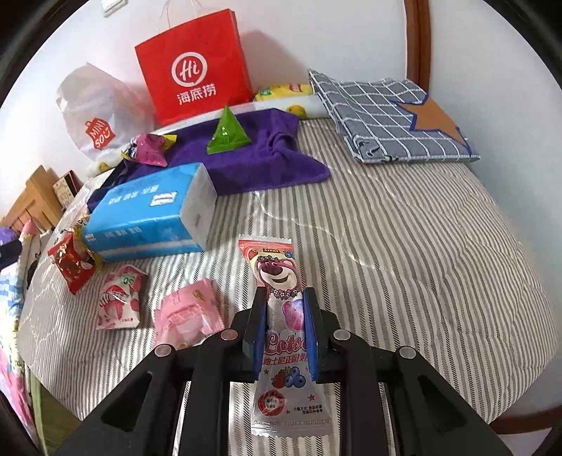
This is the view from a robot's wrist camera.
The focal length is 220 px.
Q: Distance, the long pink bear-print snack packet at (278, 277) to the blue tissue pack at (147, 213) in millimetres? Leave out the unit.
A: 136
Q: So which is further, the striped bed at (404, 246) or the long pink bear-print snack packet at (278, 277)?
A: striped bed
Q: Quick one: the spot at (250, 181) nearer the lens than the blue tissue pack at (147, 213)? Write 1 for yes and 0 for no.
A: 0
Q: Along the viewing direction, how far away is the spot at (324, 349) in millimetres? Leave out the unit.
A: 70
